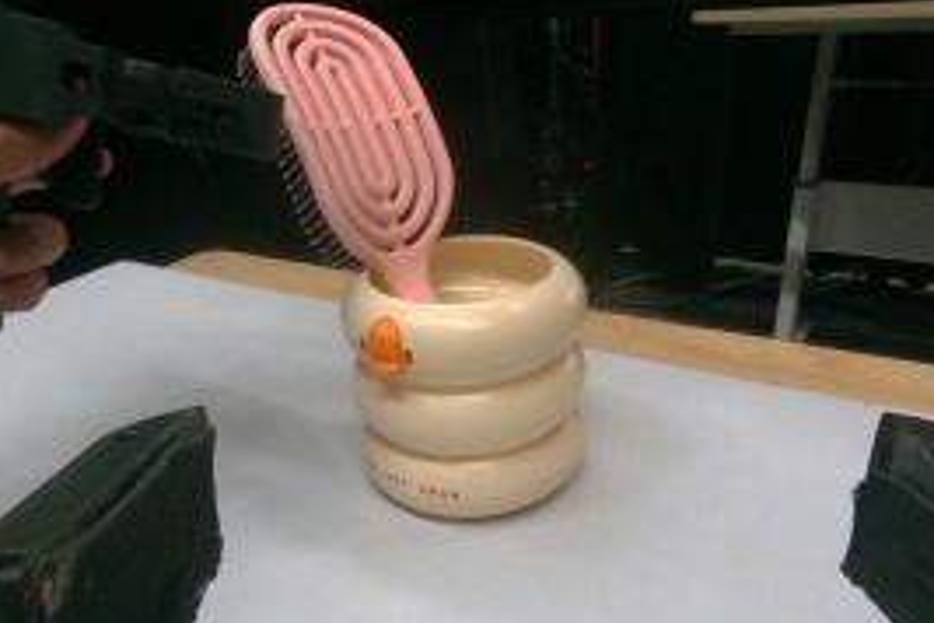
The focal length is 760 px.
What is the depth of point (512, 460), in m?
0.314
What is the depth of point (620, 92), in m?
1.834
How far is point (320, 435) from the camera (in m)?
0.397
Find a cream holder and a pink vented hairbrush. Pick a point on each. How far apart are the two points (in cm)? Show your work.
Cream holder: pixel (470, 365), depth ≈ 28.6 cm
Pink vented hairbrush: pixel (320, 54), depth ≈ 30.3 cm
Offset in the image plane ≈ 13.9 cm
Depth offset = 30.3 - 28.6 = 1.7 cm
Straight-line distance = √(offset in the image plane² + depth offset²) = √(13.9² + 1.7²) = 14.0 cm
